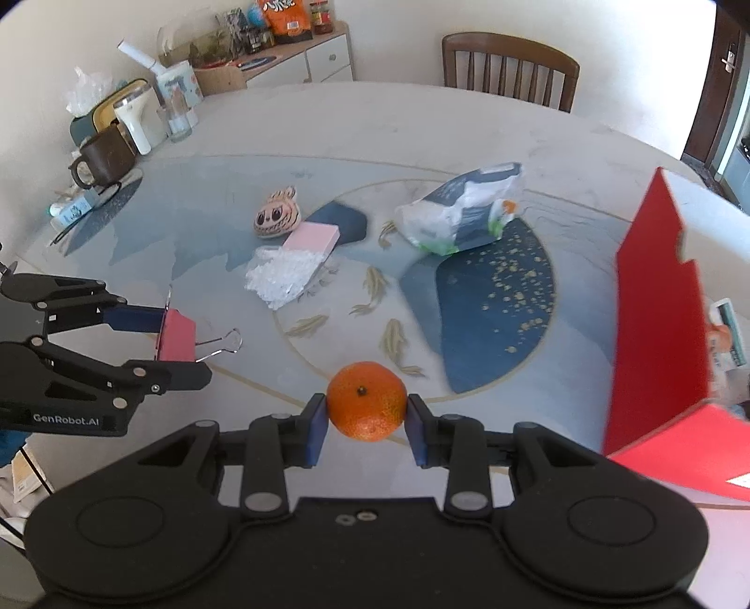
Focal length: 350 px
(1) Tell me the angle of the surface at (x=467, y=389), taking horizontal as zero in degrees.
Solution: 0 degrees.
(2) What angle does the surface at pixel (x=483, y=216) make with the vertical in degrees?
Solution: 3 degrees.
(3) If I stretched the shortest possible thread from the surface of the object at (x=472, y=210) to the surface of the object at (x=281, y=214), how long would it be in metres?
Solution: 0.089 m.
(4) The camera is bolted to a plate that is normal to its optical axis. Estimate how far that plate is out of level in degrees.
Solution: 36 degrees.
